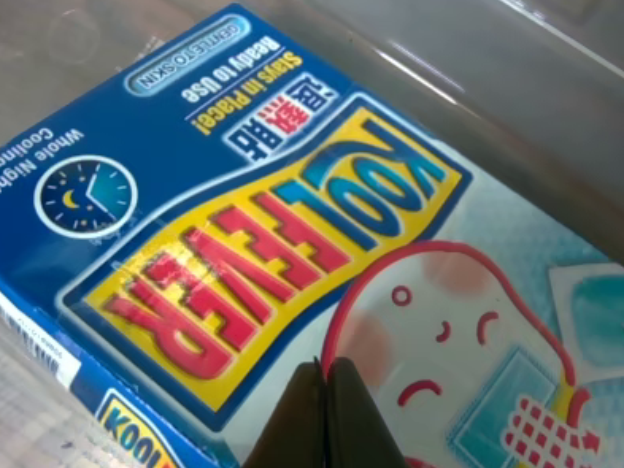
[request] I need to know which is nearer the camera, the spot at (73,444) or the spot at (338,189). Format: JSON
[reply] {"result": "spot at (338,189)"}
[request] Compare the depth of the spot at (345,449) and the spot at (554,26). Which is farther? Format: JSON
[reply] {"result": "spot at (554,26)"}
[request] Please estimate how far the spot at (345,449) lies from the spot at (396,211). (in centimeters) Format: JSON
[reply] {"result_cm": 8.2}
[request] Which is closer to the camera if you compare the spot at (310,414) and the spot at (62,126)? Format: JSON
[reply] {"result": "spot at (310,414)"}
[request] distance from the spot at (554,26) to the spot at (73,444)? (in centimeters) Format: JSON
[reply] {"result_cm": 22.0}
